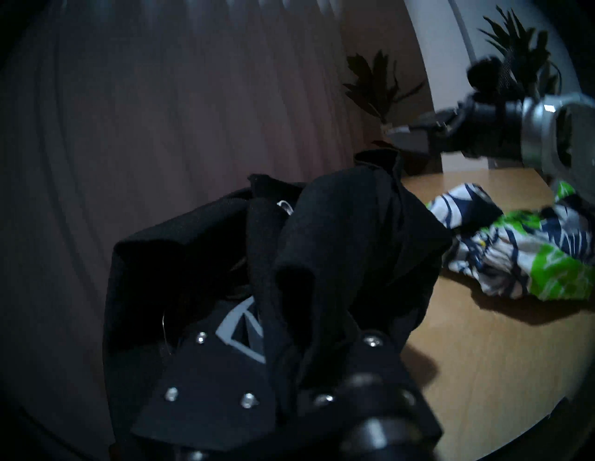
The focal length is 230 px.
Estimate how far from the lens pixel (295, 120) is. Answer in a sentence.
Answer: In this image, the depth of pixel (295, 120) is roughly 50.3 inches.
Need depth of pixel (447, 96) from the camera. Answer in a sentence.
Answer: As far as I can tell, pixel (447, 96) is 35.7 inches from the camera.
For the log: distance between pixel (113, 169) and pixel (469, 372)? Answer in a sentence.
Answer: A straight line from pixel (113, 169) to pixel (469, 372) would be 40.9 inches long.
